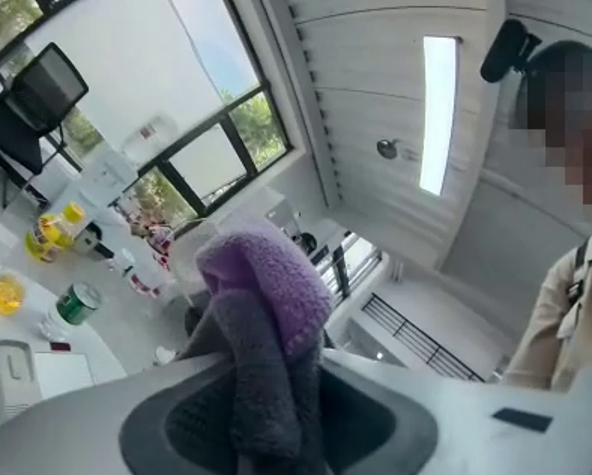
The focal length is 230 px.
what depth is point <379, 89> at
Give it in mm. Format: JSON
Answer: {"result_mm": 1846}
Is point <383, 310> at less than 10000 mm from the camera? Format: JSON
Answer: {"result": true}
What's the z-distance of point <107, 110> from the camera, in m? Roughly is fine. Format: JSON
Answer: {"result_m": 1.52}
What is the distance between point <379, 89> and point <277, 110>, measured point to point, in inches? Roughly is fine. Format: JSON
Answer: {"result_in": 53}
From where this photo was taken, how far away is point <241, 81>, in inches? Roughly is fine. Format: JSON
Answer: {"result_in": 88}
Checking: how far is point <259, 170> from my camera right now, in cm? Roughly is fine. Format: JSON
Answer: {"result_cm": 299}
